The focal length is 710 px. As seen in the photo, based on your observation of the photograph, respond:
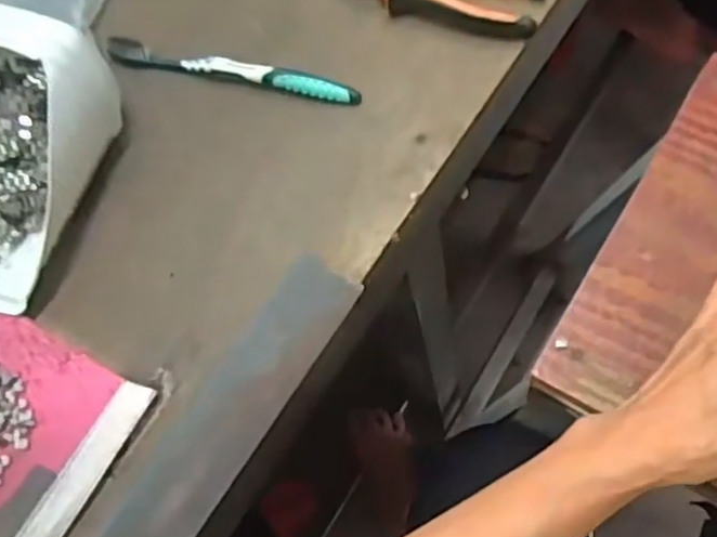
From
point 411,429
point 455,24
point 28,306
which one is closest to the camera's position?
point 28,306

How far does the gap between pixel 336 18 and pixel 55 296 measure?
274mm

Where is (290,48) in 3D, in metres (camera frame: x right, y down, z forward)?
(-0.044, -0.156, 0.543)

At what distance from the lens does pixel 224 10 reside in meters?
0.562

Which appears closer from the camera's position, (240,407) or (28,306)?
(240,407)

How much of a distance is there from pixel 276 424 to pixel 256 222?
13.5 centimetres

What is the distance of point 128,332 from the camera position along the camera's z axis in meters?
0.469

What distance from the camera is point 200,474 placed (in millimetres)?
421

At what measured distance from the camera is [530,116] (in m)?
1.246

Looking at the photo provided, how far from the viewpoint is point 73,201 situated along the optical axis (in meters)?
0.475

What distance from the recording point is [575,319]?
0.465 metres

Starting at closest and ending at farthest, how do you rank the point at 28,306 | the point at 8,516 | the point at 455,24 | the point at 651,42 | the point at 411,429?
1. the point at 8,516
2. the point at 28,306
3. the point at 455,24
4. the point at 411,429
5. the point at 651,42

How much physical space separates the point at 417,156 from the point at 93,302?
0.754ft

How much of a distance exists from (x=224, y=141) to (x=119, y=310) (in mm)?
132

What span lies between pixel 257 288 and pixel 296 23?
0.211 m

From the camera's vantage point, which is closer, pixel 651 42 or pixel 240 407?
pixel 240 407

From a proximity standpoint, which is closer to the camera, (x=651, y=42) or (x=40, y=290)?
(x=40, y=290)

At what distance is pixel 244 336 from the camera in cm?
45.6

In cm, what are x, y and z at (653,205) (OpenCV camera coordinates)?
(21.3, -4.5, 49.2)

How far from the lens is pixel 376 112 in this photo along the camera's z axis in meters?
0.517

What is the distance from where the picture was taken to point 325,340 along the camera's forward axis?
1.470 feet

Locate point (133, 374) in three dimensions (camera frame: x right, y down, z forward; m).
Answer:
(-0.133, 0.066, 0.455)

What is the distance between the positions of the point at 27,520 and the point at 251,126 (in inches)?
10.99
